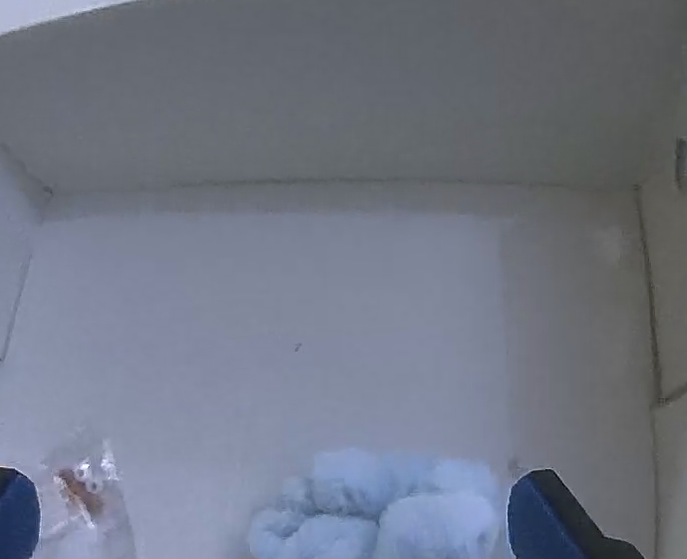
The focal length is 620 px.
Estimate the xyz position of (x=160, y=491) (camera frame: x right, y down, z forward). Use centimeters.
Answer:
(-7.8, 9.1, 24.5)

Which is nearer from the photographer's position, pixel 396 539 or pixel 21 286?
pixel 396 539

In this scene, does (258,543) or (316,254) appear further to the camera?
(316,254)

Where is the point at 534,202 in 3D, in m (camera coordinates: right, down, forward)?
(0.091, -0.037, 0.279)

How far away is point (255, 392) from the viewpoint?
0.260 m

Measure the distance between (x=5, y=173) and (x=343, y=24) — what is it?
20.4 cm

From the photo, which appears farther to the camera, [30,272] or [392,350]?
[30,272]

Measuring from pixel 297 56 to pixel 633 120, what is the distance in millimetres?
143

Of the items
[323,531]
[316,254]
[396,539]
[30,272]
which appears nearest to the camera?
[396,539]

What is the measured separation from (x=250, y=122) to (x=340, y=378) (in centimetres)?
12.0

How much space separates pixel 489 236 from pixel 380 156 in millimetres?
62

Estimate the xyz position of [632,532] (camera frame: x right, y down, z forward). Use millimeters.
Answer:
(118, 98, 210)

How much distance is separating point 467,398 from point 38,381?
209 mm

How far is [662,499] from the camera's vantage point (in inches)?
8.26

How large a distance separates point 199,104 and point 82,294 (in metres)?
0.120

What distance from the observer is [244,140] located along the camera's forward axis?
0.280 m

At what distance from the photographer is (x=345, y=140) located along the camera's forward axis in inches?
10.76

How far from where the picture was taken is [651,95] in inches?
8.67

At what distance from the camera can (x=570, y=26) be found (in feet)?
0.655

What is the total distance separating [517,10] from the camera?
19.7 cm

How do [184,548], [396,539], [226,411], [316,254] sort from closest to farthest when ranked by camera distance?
[396,539] < [184,548] < [226,411] < [316,254]

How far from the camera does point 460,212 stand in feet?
0.931

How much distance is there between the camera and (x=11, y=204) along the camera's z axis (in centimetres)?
30.0
